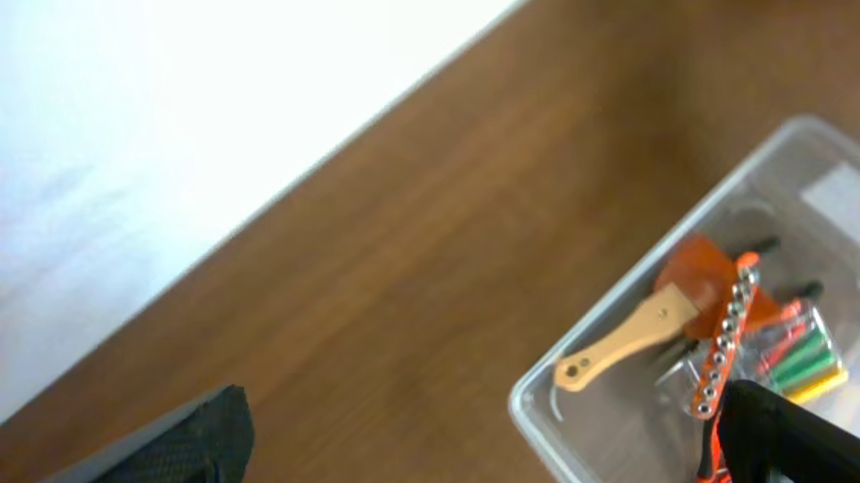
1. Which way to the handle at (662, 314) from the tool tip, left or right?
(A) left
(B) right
(B) right
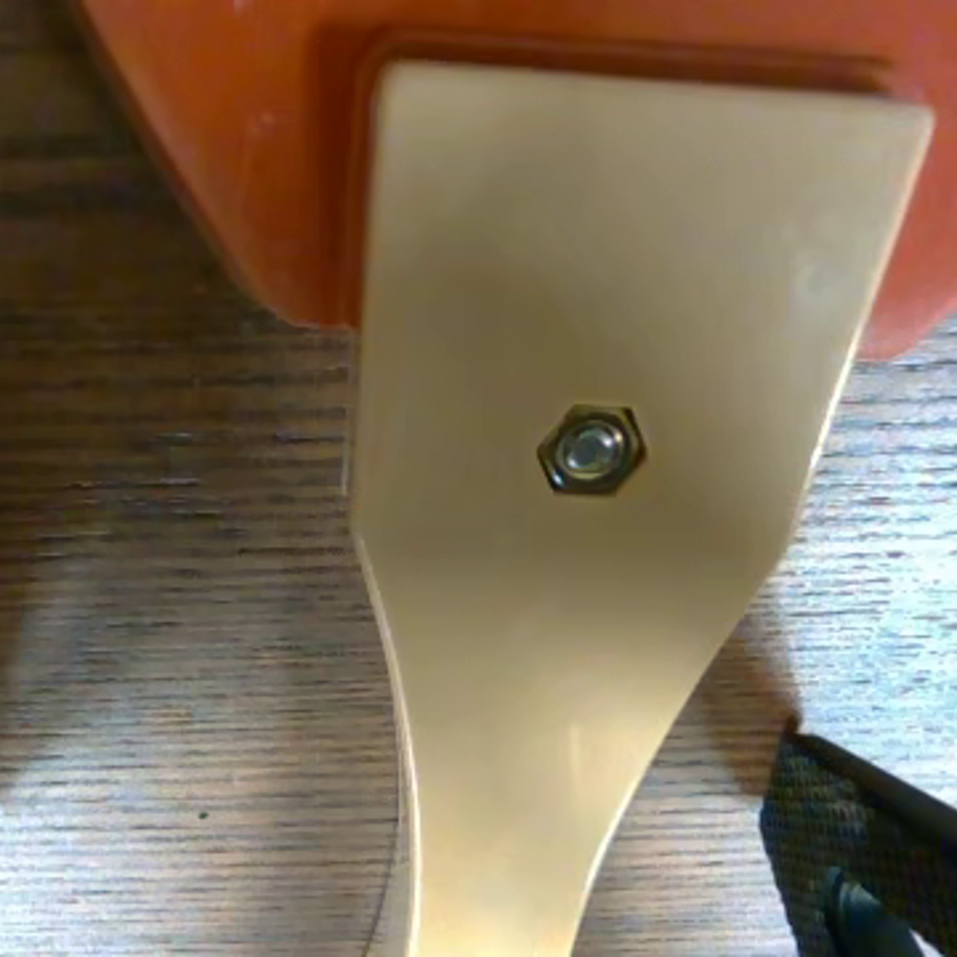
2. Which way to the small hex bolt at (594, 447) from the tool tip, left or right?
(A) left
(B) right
(B) right
